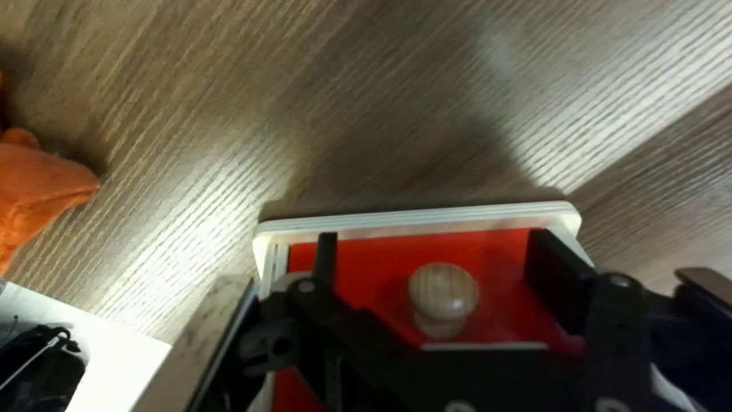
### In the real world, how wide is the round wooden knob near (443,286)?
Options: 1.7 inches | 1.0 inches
1.0 inches

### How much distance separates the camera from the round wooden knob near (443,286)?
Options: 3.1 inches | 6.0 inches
6.0 inches

